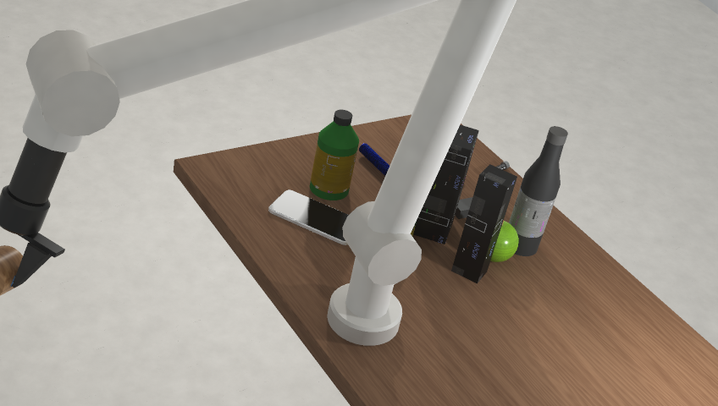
Question: i need the depth for the bottle @ (538,194)
Answer: Approximately 1.68m.

Question: The spot at (403,123) or the phone @ (310,215): which one is farther away from the camera?
Answer: The spot at (403,123).

Question: how far away is the spot at (541,185) from the camera in this shot
Answer: Approximately 1.67m.

Question: How far does the camera sit from the box @ (483,222)?
Answer: Approximately 1.61m.

Question: Give me the range from the camera to the spot at (9,258).
Answer: Approximately 1.22m.

Question: How far away from the viewer does the spot at (503,274) sit?
Answer: Approximately 1.71m.

Question: is the camera less than 9m away from the spot at (325,47)
(yes/no)
Answer: Yes.

Question: Find the real distance, not the image one, between the bottle @ (538,194) and the phone @ (310,215).
Answer: Approximately 0.37m.

